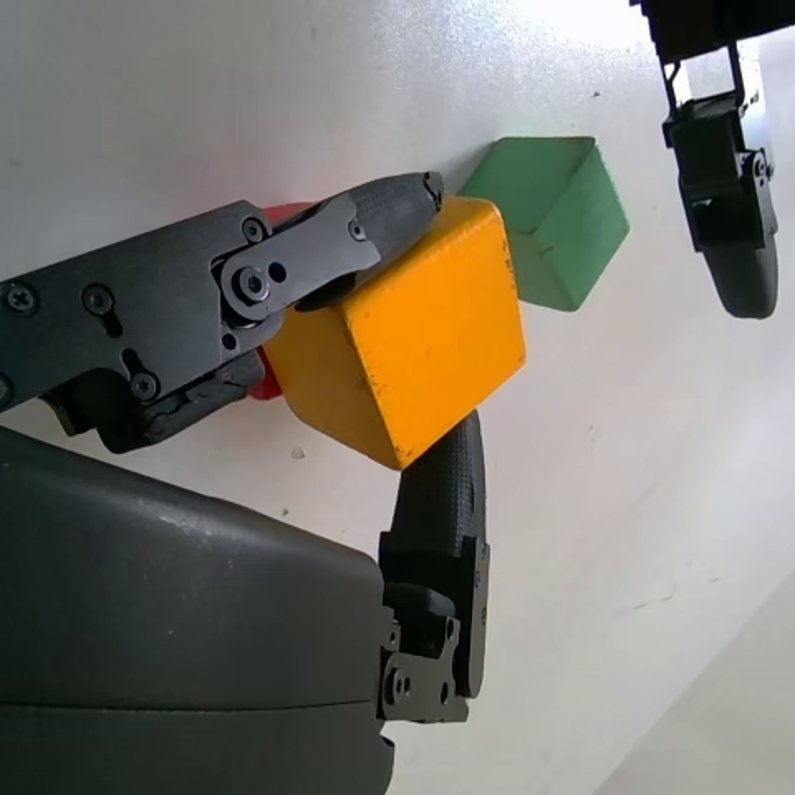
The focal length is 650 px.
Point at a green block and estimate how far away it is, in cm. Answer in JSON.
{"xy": [552, 191], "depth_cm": 24.1}
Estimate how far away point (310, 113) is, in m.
0.219
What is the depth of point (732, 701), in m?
0.689
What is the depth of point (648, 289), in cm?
37.6
